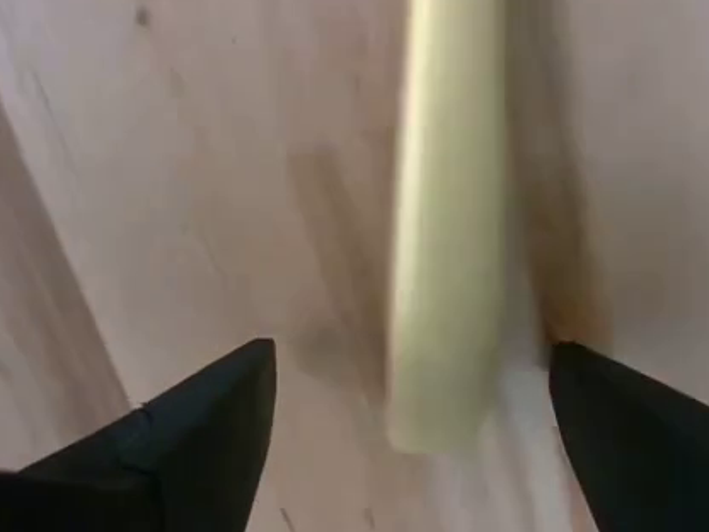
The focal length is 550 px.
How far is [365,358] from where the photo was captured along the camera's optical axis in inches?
4.47

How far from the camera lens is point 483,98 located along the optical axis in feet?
0.308

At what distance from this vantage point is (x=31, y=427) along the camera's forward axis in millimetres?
123

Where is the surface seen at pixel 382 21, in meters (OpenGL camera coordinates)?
(0.005, 0.042, -0.095)

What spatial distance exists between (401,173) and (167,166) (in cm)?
4.4

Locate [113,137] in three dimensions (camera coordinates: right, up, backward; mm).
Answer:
(-44, 24, -103)

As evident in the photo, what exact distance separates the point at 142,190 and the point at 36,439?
64mm

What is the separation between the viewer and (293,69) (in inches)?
3.85

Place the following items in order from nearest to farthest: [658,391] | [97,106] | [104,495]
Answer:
[104,495]
[658,391]
[97,106]

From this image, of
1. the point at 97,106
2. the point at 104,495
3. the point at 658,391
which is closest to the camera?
the point at 104,495

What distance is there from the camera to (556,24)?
0.093 m

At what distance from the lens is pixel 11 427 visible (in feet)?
0.404

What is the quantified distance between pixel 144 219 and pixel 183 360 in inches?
1.20

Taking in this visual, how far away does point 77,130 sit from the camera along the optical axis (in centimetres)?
10.3

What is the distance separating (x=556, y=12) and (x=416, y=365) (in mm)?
67

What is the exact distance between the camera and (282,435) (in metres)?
0.120

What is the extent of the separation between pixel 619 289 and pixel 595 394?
0.093 feet

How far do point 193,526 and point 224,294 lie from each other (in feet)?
0.165

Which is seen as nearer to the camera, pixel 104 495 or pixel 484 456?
pixel 104 495

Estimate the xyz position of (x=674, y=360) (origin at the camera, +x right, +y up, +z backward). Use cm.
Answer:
(6.5, -1.9, -11.0)

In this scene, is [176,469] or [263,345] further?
[263,345]

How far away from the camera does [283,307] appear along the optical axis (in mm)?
111
